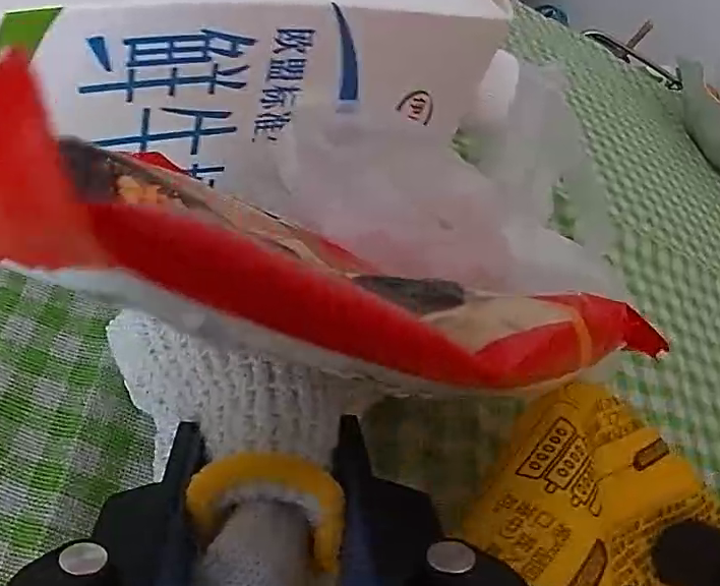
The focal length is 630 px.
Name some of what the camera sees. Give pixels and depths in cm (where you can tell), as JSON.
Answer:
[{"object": "clear plastic bag", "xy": [454, 192]}, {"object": "white knit glove", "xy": [245, 396], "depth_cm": 10.0}, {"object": "red snack wrapper", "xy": [230, 264], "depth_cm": 6.3}, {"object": "yellow bag", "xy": [586, 497]}, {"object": "white milk carton", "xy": [108, 80], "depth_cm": 11.8}]

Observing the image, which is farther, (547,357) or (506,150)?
(506,150)

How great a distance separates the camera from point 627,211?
0.333 metres

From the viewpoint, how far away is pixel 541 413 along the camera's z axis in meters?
0.151

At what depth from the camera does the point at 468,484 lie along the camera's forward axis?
16.8 cm

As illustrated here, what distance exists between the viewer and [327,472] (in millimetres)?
99

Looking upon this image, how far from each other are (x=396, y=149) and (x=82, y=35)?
7.5cm

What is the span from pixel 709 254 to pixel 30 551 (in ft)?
1.281

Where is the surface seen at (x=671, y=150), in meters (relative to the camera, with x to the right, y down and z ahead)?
(0.259, -0.113, 0.460)

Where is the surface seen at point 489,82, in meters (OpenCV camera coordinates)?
(0.041, -0.063, 0.182)

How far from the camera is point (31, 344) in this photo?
0.453ft

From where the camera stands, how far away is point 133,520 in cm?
8.3

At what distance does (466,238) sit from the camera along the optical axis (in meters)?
0.134

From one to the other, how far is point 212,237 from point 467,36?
0.411ft

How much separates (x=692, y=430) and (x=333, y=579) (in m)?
0.192

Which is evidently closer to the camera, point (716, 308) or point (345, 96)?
point (345, 96)

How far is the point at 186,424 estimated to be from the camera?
101 mm
